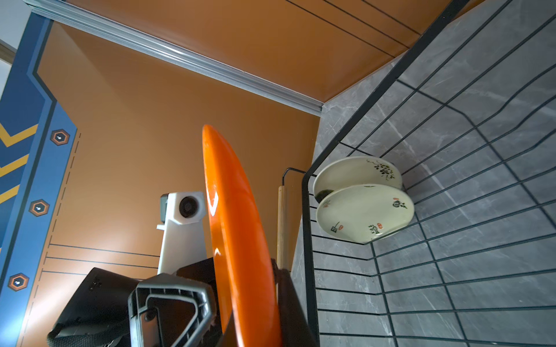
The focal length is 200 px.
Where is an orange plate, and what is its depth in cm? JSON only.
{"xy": [240, 247], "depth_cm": 7.4}
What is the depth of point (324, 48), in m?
0.504
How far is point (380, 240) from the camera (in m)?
0.379
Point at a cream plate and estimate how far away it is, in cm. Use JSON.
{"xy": [363, 211], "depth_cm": 35.6}
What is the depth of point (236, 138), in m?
0.716
